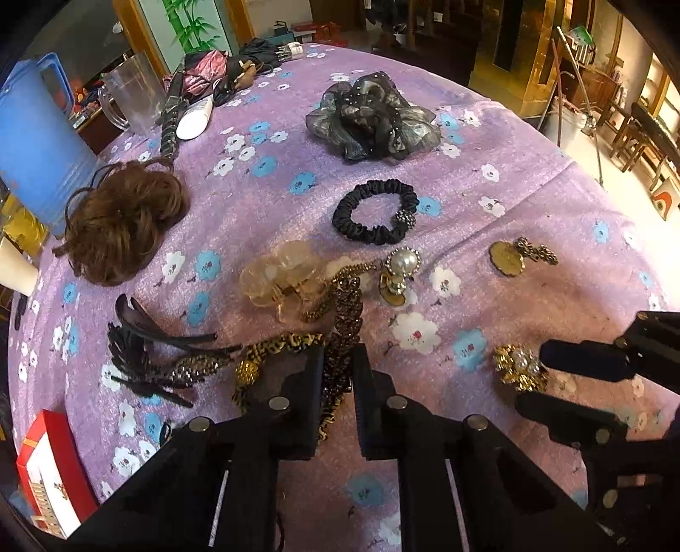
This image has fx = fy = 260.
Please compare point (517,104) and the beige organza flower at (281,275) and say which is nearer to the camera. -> the beige organza flower at (281,275)
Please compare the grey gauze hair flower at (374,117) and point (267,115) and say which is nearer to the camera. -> the grey gauze hair flower at (374,117)
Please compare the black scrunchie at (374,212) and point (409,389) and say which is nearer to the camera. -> point (409,389)
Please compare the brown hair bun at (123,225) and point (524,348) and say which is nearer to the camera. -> point (524,348)
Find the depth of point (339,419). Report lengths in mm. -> roughly 116 mm
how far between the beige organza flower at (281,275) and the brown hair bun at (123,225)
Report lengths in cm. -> roughly 13.0 cm
